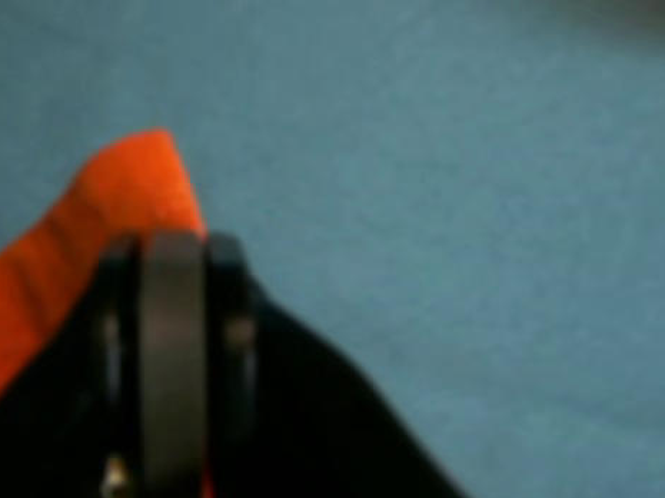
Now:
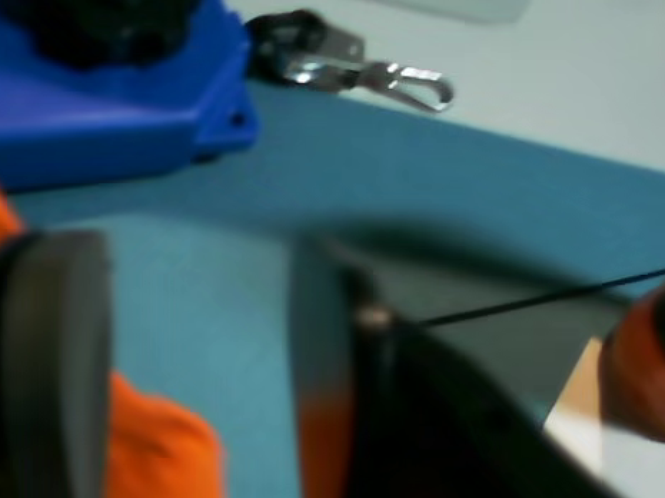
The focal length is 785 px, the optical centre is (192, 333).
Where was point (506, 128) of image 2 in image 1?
out of view
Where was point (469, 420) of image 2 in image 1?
on the gripper
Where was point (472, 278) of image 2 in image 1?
out of view
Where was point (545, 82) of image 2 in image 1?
out of view
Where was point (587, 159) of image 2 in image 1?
out of view
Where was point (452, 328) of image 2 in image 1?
out of view
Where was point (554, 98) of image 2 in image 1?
out of view
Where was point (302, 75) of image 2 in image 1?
out of view
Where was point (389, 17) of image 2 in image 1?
out of view
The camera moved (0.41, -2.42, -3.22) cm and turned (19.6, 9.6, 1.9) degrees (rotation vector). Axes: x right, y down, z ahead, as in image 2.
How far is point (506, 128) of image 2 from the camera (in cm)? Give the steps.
Same point in image 1: out of view, so can't triangulate
Depth ~ 36.8 cm
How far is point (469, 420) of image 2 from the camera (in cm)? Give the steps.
Same point in image 1: it moves with the camera, so can't triangulate
Depth ~ 7.5 cm
